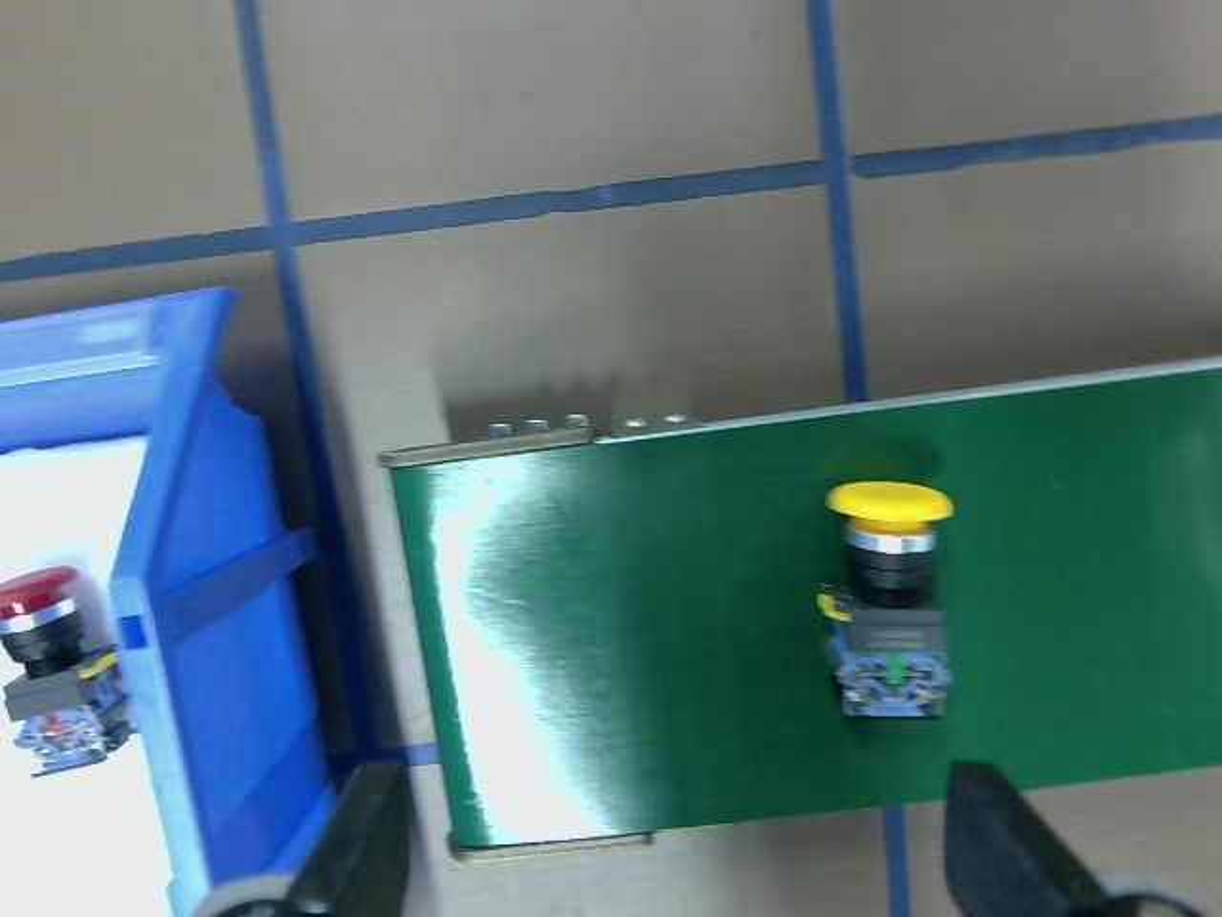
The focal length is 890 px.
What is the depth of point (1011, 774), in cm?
33.2
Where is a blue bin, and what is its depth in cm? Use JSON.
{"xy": [214, 663], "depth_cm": 29.7}
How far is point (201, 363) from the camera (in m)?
0.316
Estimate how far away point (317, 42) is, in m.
0.366
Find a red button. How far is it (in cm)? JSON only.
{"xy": [41, 591], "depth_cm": 34.7}
